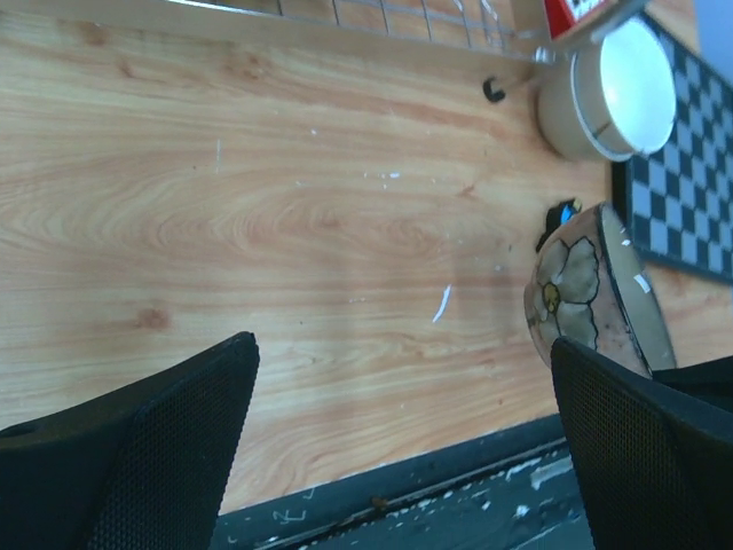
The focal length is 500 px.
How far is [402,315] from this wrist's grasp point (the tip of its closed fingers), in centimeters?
22.2

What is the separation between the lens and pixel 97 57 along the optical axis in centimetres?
28.2

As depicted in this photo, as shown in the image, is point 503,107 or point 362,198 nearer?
point 362,198

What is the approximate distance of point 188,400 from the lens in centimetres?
10.4

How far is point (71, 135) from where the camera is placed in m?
0.272

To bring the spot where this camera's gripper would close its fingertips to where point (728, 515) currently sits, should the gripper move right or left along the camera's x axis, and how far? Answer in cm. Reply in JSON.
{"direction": "right", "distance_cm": 3.8}

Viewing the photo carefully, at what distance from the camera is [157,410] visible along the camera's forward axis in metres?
0.092

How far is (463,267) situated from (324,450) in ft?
0.594

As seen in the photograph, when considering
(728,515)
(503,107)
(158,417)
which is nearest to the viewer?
(728,515)

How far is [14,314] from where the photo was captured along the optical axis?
0.251 metres

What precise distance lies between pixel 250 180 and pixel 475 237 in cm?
19.5

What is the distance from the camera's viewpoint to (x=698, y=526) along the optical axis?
2.73 inches

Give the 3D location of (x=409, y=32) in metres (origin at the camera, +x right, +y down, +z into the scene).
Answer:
(0.036, -0.198, 0.404)

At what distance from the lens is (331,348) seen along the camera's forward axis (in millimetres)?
336

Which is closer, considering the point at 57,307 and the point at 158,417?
the point at 158,417

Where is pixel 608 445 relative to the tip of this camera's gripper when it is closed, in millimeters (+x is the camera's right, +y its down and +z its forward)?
(41, 16, -48)

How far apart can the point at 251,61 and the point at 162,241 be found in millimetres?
133

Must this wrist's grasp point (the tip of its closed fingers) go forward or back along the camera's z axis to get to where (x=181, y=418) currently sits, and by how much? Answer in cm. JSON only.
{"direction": "back", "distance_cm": 4.7}

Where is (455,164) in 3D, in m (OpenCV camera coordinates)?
(0.075, -0.093, 0.413)

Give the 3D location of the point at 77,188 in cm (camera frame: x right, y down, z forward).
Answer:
(-15.2, -4.5, 27.1)

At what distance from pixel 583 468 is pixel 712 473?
0.175 feet

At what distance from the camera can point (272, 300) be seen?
0.319 meters

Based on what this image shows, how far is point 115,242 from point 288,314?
10.6 cm

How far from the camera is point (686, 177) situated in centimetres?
58.9

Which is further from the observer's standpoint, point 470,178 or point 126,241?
point 470,178

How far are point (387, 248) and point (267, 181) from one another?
99 mm

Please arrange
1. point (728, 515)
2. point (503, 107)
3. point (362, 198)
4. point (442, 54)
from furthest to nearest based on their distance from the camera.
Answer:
1. point (503, 107)
2. point (442, 54)
3. point (362, 198)
4. point (728, 515)
